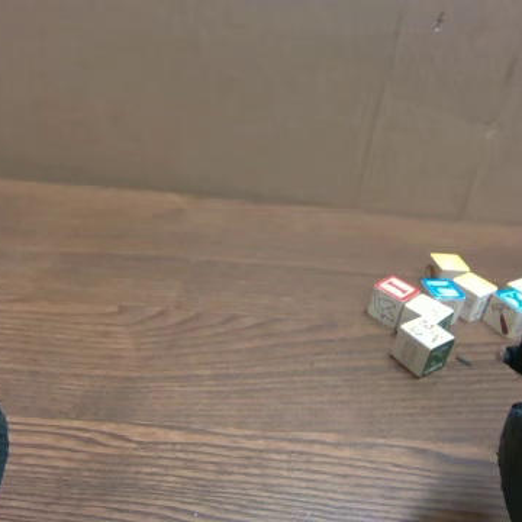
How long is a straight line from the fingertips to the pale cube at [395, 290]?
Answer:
336 millimetres.
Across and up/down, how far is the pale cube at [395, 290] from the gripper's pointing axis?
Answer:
Right 127 millimetres, down 128 millimetres.
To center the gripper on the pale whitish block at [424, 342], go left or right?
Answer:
Right.
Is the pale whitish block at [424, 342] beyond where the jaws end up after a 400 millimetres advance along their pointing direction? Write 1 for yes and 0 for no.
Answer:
0
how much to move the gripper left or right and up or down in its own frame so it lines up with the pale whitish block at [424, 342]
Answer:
Right 131 millimetres, down 135 millimetres.
